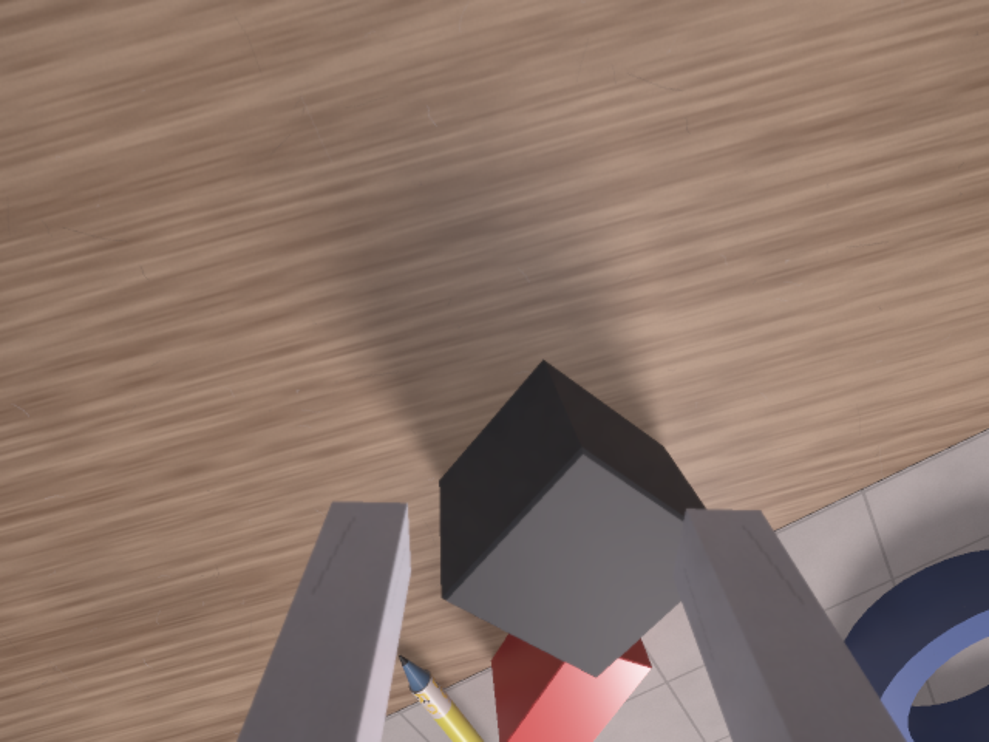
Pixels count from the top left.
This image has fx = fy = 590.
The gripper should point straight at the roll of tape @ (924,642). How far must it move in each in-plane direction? right 5.9 in and down 4.5 in
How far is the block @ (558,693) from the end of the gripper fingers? 4.6 in
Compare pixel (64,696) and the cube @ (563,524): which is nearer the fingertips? the cube @ (563,524)
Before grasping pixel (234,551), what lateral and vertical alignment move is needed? left 3.8 in and down 2.8 in
